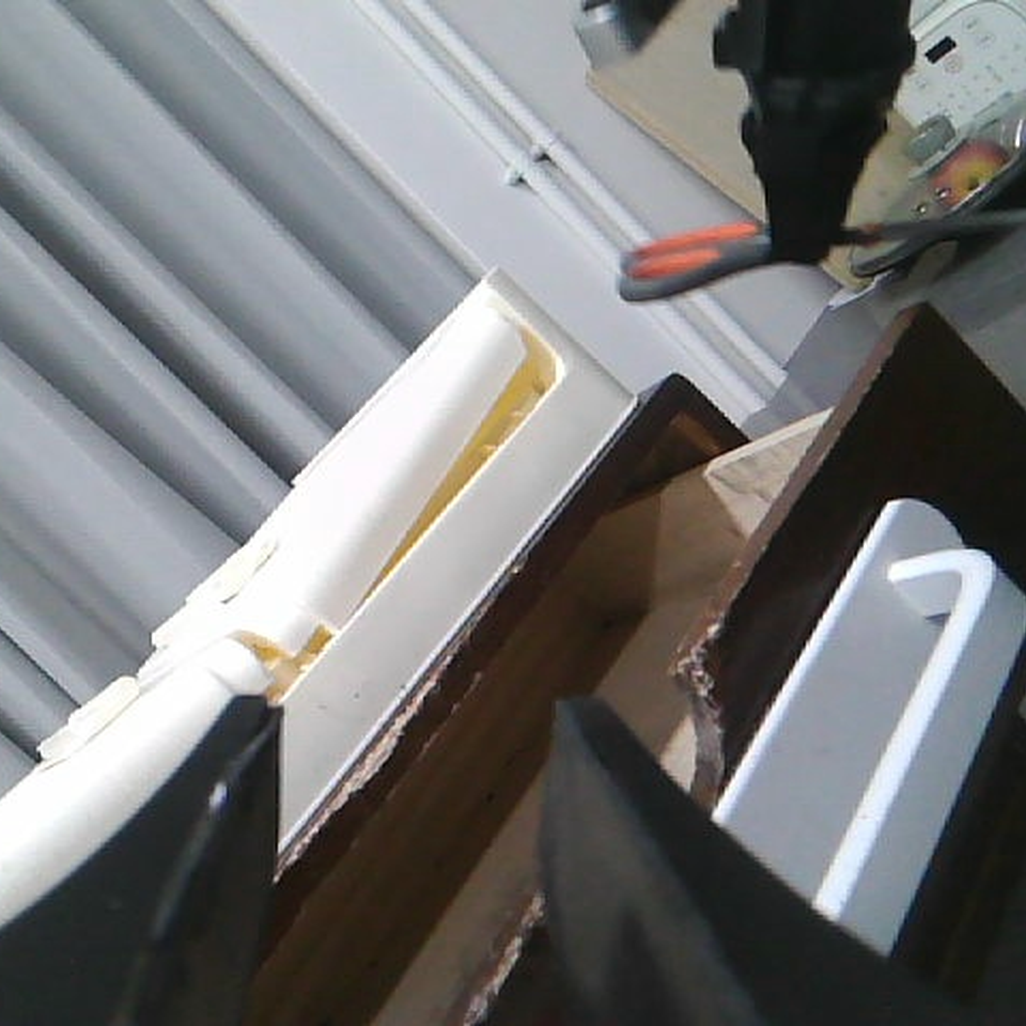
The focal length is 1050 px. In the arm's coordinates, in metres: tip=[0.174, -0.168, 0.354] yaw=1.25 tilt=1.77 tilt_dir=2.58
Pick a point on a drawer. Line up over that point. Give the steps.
Drawer: at (672, 588)
Going straight down, the gripper lands at: (543, 891)
Offset right in the image ≈ 0.055 m
Offset up in the image ≈ 0.298 m
Image right, in the arm's axes = (cos(yaw), sin(yaw)) = (cos(1.25), sin(1.25)) = (0.315, 0.949)
Image up, in the arm's axes = (-sin(yaw), cos(yaw)) = (-0.949, 0.315)
Move = offset right × image right + offset up × image up = 0.055 × (0.315, 0.949) + 0.298 × (-0.949, 0.315) = (-0.265, 0.146) m
Goal = tip + move = (0.174, -0.168) + (-0.265, 0.146) = (-0.091, -0.022) m
Length of the move = √((-0.265)² + 0.146²) = 0.303 m
Lined up already (within 0.02 m)? 0.303 ≥ 0.02, so no
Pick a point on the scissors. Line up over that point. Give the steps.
Scissors: at (685, 261)
Going straight down, the gripper lands at: (543, 891)
Offset right in the image ≈ 0.171 m
Offset up in the image ≈ 0.361 m
Image right, in the arm's axes = (cos(yaw), sin(yaw)) = (cos(1.25), sin(1.25)) = (0.315, 0.949)
Image up, in the arm's axes = (-sin(yaw), cos(yaw)) = (-0.949, 0.315)
Move = offset right × image right + offset up × image up = 0.171 × (0.315, 0.949) + 0.361 × (-0.949, 0.315) = (-0.289, 0.276) m
Goal = tip + move = (0.174, -0.168) + (-0.289, 0.276) = (-0.115, 0.108) m
Length of the move = √((-0.289)² + 0.276²) = 0.400 m
Lined up already (within 0.02 m)? 0.400 ≥ 0.02, so no
